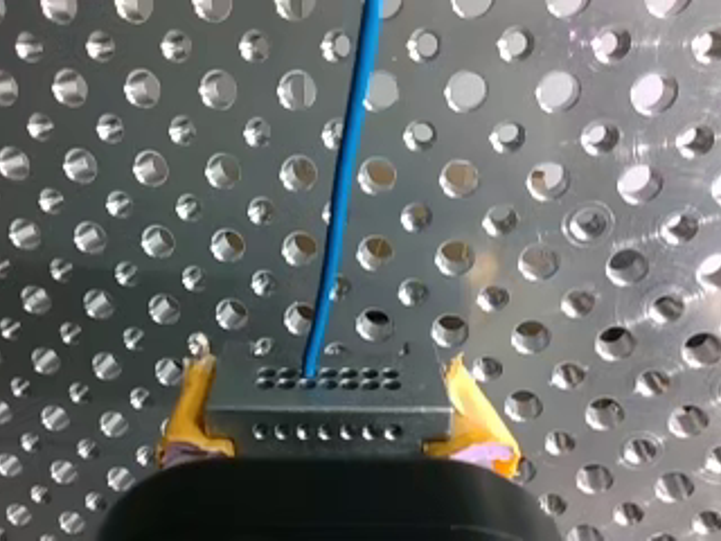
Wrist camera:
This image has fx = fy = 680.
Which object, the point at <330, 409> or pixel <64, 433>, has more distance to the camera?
pixel <64, 433>
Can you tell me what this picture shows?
A blue cable or rod runs down to a grey metal block with rows of holes, in front of a metal surface covered in round holes, with yellow-orange pieces on either side of the block and a black rounded shape at the bottom edge.
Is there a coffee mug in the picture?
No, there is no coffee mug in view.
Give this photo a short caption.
Blue cable over a perforated metal surface
